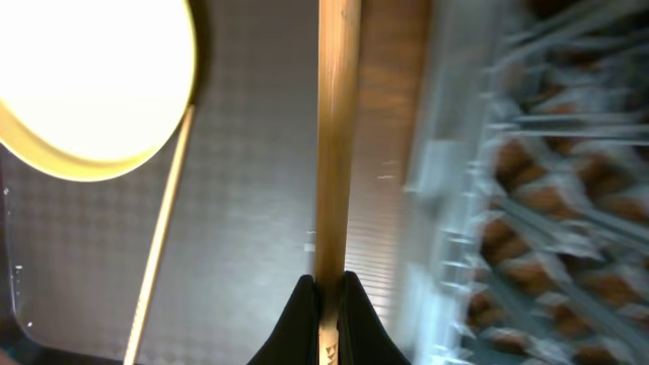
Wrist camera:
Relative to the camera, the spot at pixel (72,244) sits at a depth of 281 millimetres.
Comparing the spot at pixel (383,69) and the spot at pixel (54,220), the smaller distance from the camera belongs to the spot at pixel (383,69).
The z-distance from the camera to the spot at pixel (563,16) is 200 millimetres.
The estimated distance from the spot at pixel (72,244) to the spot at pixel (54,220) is 26 millimetres.
